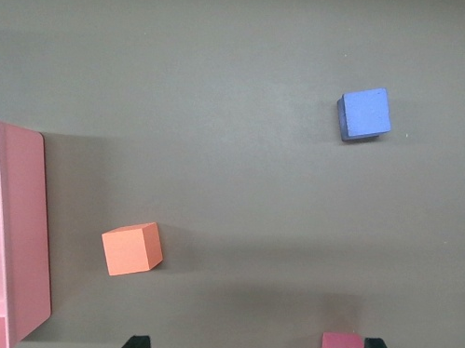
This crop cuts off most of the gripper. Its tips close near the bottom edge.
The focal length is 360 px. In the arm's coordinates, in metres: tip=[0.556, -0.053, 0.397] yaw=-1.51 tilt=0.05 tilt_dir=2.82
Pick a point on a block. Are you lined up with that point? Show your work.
Block: at (132, 247)
Going straight down, the gripper lands at: (280, 214)
Gap right in the picture: about -0.209 m
Gap up in the picture: about -0.034 m
Picture right, in the arm's axes = (cos(yaw), sin(yaw)) = (cos(-1.51), sin(-1.51)) = (0.061, -0.998)
Picture up, in the arm's axes = (-sin(yaw), cos(yaw)) = (0.998, 0.061)
Move = gap right * picture right + gap up * picture up = -0.209 * (0.061, -0.998) + (-0.034) * (0.998, 0.061) = (-0.047, 0.207) m
Goal = tip + move = (0.556, -0.053) + (-0.047, 0.207) = (0.509, 0.154) m
Length of the move = sqrt((-0.047)^2 + 0.207^2) = 0.212 m
Lined up (within 0.02 m)? 0.212 >= 0.02, so no
